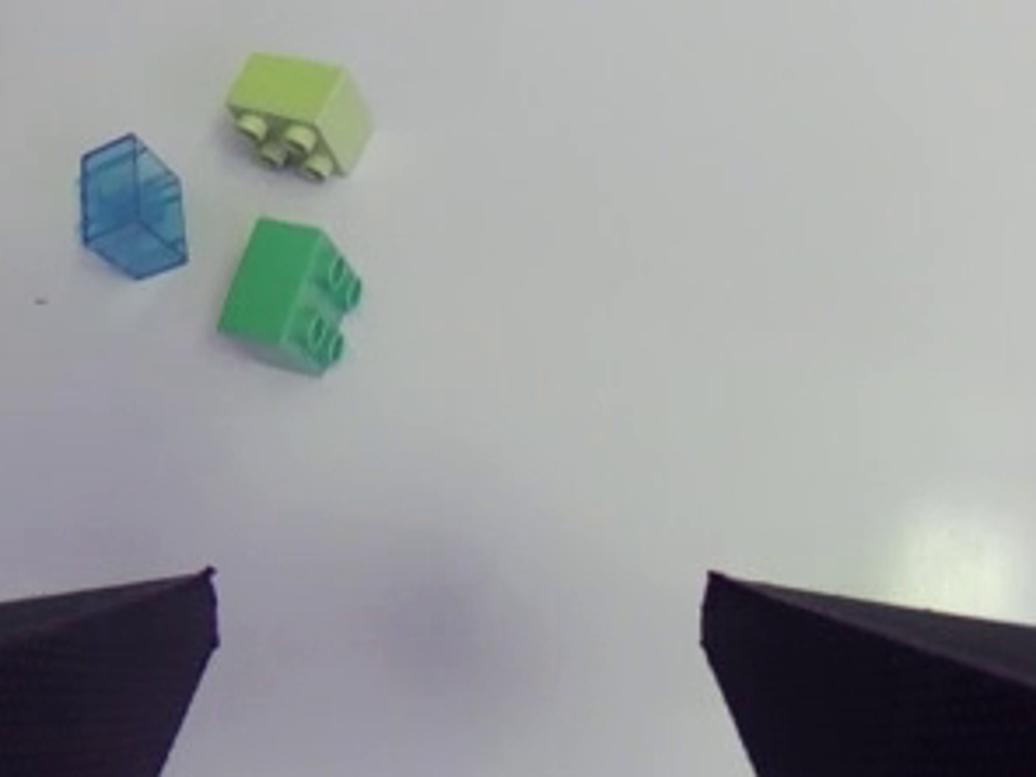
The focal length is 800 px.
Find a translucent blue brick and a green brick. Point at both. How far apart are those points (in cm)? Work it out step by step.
Translucent blue brick: pixel (131, 187), depth ≈ 20.4 cm
Green brick: pixel (295, 292), depth ≈ 18.6 cm
Difference across the image ≈ 6.3 cm
Depth difference = 20.4 - 18.6 = 1.8 cm
Total distance = sqrt(difference across the image^2 + depth difference^2) = sqrt(6.3^2 + 1.8^2) = 6.6 cm
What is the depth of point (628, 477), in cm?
19.6
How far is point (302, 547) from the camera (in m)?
0.204
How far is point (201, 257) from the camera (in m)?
0.229
